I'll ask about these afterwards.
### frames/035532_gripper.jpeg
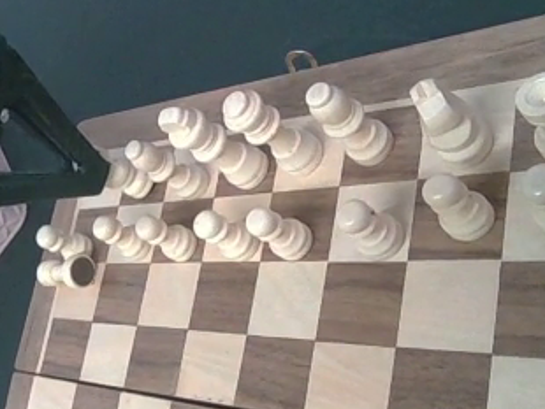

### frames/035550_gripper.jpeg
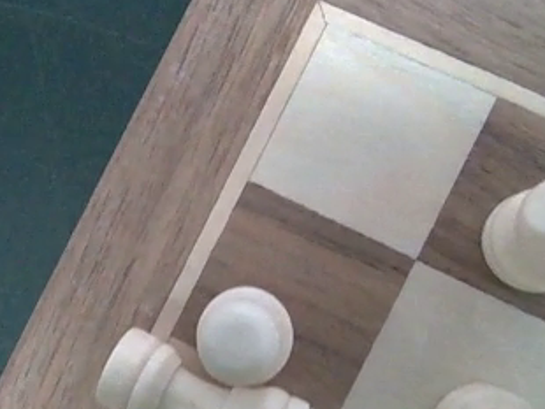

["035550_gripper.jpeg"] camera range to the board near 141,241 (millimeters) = 118
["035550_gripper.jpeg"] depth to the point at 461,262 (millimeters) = 117
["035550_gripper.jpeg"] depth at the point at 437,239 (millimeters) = 118
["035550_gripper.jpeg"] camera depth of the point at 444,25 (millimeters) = 123
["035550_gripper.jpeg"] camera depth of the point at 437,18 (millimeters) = 123
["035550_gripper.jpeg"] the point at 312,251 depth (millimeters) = 117
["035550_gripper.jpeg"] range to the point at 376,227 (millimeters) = 118
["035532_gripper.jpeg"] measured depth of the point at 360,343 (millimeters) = 239
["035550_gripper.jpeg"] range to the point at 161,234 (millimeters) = 118
